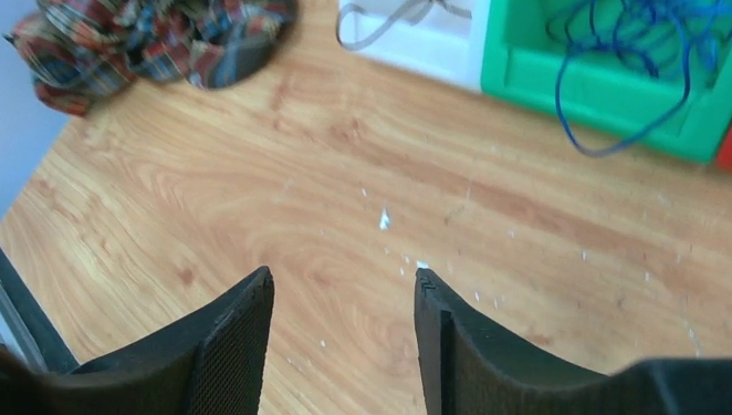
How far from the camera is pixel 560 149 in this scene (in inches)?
10.68

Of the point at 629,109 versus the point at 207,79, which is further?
the point at 207,79

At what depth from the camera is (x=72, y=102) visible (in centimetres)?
53.2

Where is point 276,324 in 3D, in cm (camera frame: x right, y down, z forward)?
(-5.9, 7.8, 31.5)

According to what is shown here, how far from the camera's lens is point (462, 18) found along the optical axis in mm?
338

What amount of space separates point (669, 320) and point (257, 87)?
354 mm

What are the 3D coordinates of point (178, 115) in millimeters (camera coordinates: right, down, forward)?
(-185, -91, 471)

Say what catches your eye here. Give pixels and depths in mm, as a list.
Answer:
- green bin (608,94): 226 mm
- table (564,234): 251 mm

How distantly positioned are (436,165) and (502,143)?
0.043 meters

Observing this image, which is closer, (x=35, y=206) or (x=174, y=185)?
(x=174, y=185)

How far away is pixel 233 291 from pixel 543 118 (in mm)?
227

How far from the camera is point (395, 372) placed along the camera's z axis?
0.264m

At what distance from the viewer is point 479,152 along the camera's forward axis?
0.295 m

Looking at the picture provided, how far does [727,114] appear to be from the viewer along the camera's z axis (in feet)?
0.637

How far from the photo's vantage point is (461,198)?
0.945 ft

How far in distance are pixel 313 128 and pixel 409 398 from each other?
21.3 cm

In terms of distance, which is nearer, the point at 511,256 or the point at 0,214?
the point at 511,256

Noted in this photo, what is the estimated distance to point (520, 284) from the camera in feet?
0.825
